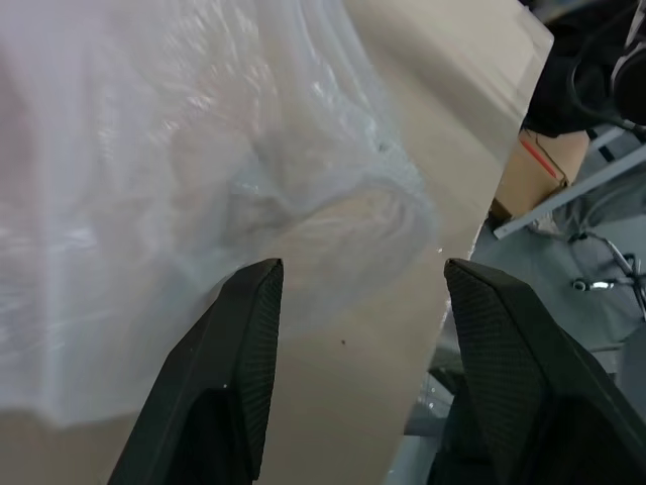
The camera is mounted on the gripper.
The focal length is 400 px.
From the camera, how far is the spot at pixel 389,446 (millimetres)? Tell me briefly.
The z-distance from the camera to the spot at pixel 389,446 is 144 millimetres.
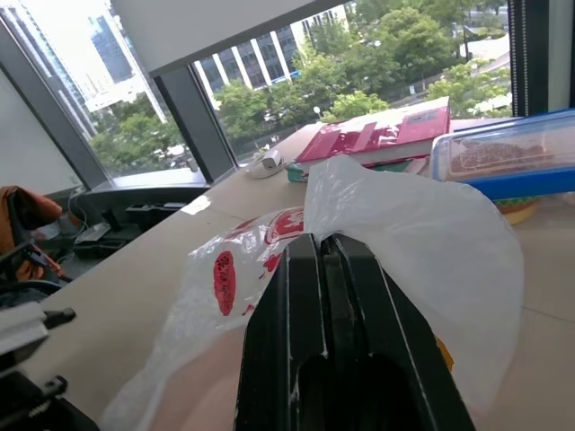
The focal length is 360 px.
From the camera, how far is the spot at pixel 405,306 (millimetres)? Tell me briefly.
The z-distance from the camera to the spot at pixel 405,306 is 65 millimetres.
